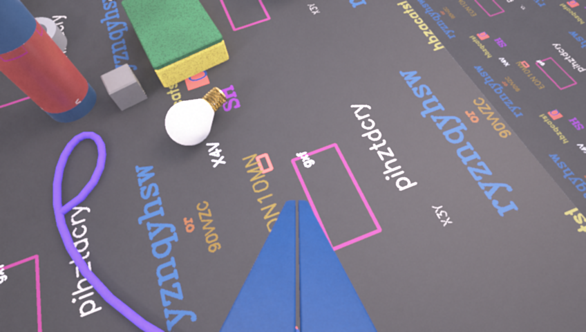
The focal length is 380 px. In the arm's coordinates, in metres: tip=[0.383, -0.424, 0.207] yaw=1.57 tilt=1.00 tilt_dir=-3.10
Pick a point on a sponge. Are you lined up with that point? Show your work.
Sponge: at (176, 37)
Spot straight below the gripper: (310, 280)
Gap right in the image ≈ -0.120 m
Gap up in the image ≈ 0.218 m
Image right, in the arm's axes = (cos(yaw), sin(yaw)) = (cos(1.57), sin(1.57)) = (0.001, 1.000)
Image up, in the arm's axes = (-sin(yaw), cos(yaw)) = (-1.000, 0.001)
Move = gap right × image right + gap up × image up = -0.120 × (0.001, 1.000) + 0.218 × (-1.000, 0.001) = (-0.218, -0.120) m
Target = tip + move = (0.383, -0.424) + (-0.218, -0.120) = (0.165, -0.544) m
Distance to move = √((-0.218)² + (-0.120)²) = 0.249 m
Lined up (within 0.02 m)? 0.249 ≥ 0.02, so no
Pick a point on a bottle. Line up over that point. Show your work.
Bottle: at (41, 66)
Spot straight below the gripper: (310, 280)
Gap right in the image ≈ -0.209 m
Gap up in the image ≈ 0.157 m
Image right, in the arm's axes = (cos(yaw), sin(yaw)) = (cos(1.57), sin(1.57)) = (0.001, 1.000)
Image up, in the arm's axes = (-sin(yaw), cos(yaw)) = (-1.000, 0.001)
Move = gap right × image right + gap up × image up = -0.209 × (0.001, 1.000) + 0.157 × (-1.000, 0.001) = (-0.157, -0.209) m
Target = tip + move = (0.383, -0.424) + (-0.157, -0.209) = (0.226, -0.633) m
Distance to move = √((-0.157)² + (-0.209)²) = 0.261 m
Already lined up (within 0.02 m)? 0.261 ≥ 0.02, so no
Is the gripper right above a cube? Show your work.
Cube: at (124, 87)
Spot straight below the gripper: (310, 280)
Gap right in the image ≈ -0.162 m
Gap up in the image ≈ 0.165 m
Image right, in the arm's axes = (cos(yaw), sin(yaw)) = (cos(1.57), sin(1.57)) = (0.001, 1.000)
Image up, in the arm's axes = (-sin(yaw), cos(yaw)) = (-1.000, 0.001)
Move = gap right × image right + gap up × image up = -0.162 × (0.001, 1.000) + 0.165 × (-1.000, 0.001) = (-0.165, -0.162) m
Target = tip + move = (0.383, -0.424) + (-0.165, -0.162) = (0.218, -0.586) m
Distance to move = √((-0.165)² + (-0.162)²) = 0.231 m
Lined up (within 0.02 m)? 0.231 ≥ 0.02, so no
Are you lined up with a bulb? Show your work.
Bulb: at (193, 117)
Spot straight below the gripper: (310, 280)
Gap right in the image ≈ -0.091 m
Gap up in the image ≈ 0.122 m
Image right, in the arm's axes = (cos(yaw), sin(yaw)) = (cos(1.57), sin(1.57)) = (0.001, 1.000)
Image up, in the arm's axes = (-sin(yaw), cos(yaw)) = (-1.000, 0.001)
Move = gap right × image right + gap up × image up = -0.091 × (0.001, 1.000) + 0.122 × (-1.000, 0.001) = (-0.122, -0.091) m
Target = tip + move = (0.383, -0.424) + (-0.122, -0.091) = (0.261, -0.515) m
Distance to move = √((-0.122)² + (-0.091)²) = 0.152 m
Lined up (within 0.02 m)? 0.152 ≥ 0.02, so no
